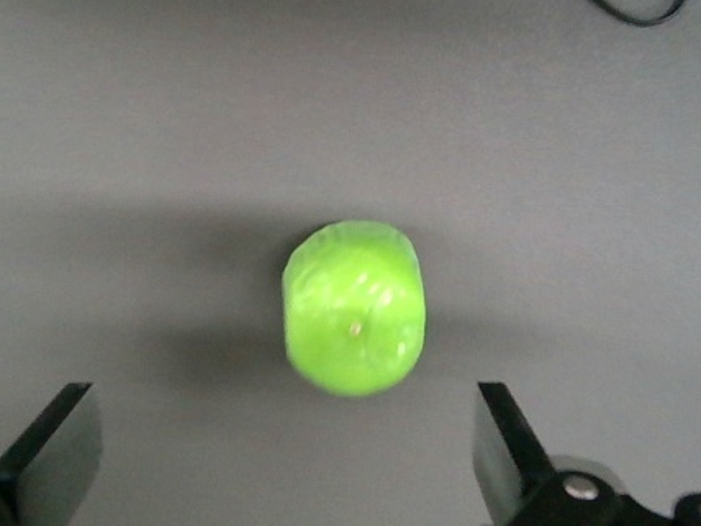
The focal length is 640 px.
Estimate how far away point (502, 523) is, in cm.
11.6
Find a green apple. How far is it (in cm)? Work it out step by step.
Position in the image: (352, 289)
Opposite edges: (284, 308), (425, 308)
Span in pixels = 425 - 284 = 141 px
True span ~ 5.9 cm
Depth = focal length * true span / span in pixels = 640 * 5.9 / 141 = 26.8 cm
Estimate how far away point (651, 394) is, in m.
0.325
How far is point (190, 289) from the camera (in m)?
0.331
